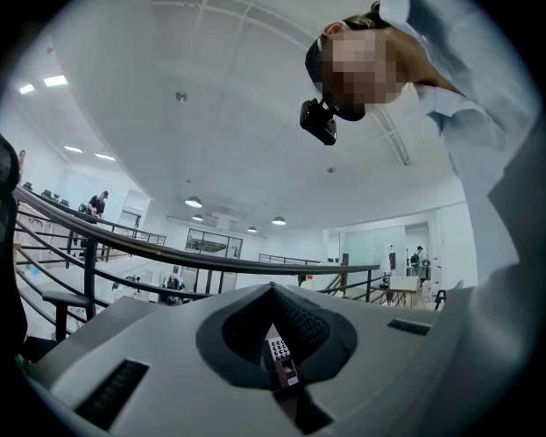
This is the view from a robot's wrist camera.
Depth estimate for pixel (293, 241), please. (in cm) 606.2 cm
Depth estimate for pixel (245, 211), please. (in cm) 693.1 cm
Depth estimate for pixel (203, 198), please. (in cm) 591.9 cm
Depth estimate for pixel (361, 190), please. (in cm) 331.7 cm
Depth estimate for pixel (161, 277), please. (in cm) 541.5 cm
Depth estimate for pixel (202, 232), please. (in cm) 674.5 cm
